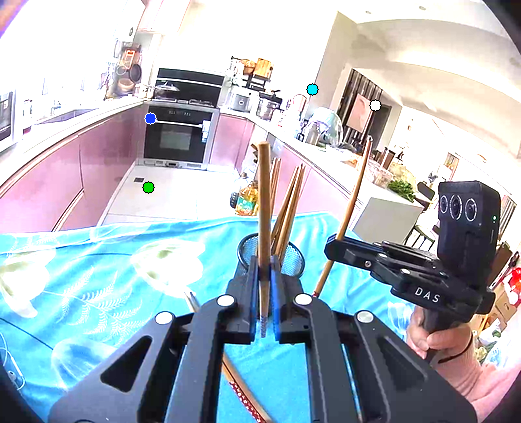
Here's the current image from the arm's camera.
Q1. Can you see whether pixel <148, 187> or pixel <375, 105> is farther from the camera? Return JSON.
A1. {"answer": "pixel <375, 105>"}

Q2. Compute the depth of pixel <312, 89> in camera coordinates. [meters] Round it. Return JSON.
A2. {"answer_m": 1.5}

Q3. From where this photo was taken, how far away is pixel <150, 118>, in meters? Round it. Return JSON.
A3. {"answer_m": 1.8}

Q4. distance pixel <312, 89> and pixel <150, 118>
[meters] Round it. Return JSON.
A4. {"answer_m": 1.7}

